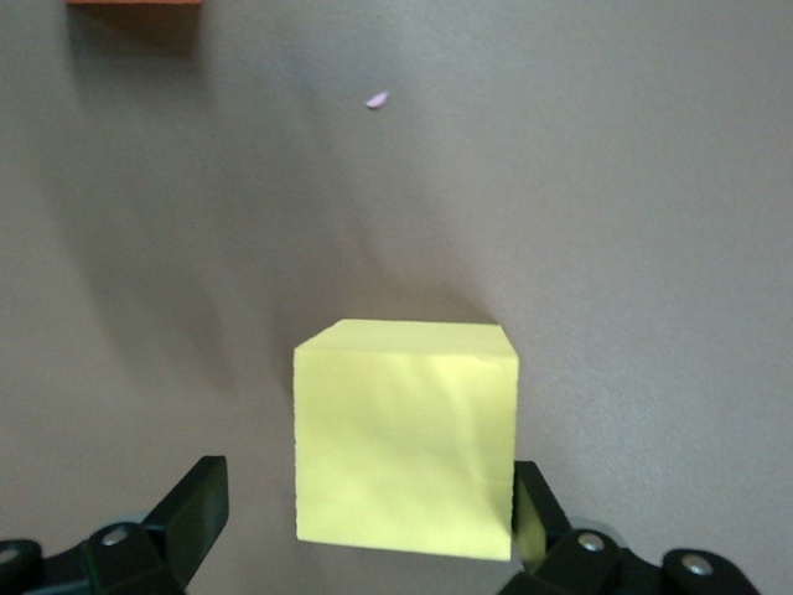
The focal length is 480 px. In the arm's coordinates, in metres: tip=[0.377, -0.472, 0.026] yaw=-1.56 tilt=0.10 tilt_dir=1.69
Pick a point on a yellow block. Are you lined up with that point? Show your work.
Yellow block: at (405, 405)
Where the gripper would land: (370, 484)
Offset right in the image ≈ 0.015 m
Offset up in the image ≈ 0.036 m
Image right, in the arm's axes = (cos(yaw), sin(yaw)) = (cos(-1.56), sin(-1.56)) = (0.011, -1.000)
Image up, in the arm's axes = (-sin(yaw), cos(yaw)) = (1.000, 0.011)
Move = offset right × image right + offset up × image up = 0.015 × (0.011, -1.000) + 0.036 × (1.000, 0.011) = (0.036, -0.015) m
Goal = tip + move = (0.377, -0.472) + (0.036, -0.015) = (0.413, -0.487) m
Distance to move = √(0.036² + (-0.015)²) = 0.039 m
Lined up (within 0.02 m)? 0.039 ≥ 0.02, so no
